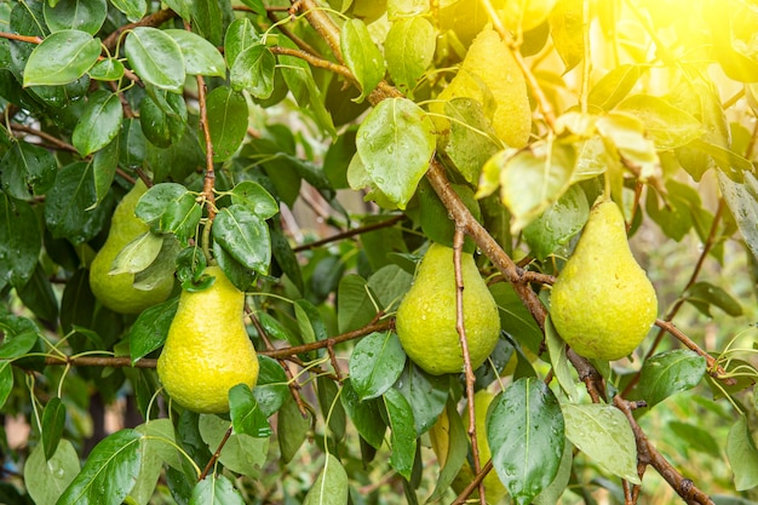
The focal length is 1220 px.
**closest to cam between the ripe yellow pear at (603, 291) and the brown branch at (270, 354)? Answer in JSON.**
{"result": "ripe yellow pear"}

**longest dimension the ripe yellow pear at (603, 291)
[centimetres] Answer in JSON.**
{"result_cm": 9.2}

**Teleop here, how wide is the green leaf at (396, 148) so I can set the jaws? [centimetres] Answer in JSON.**
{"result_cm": 4.6}

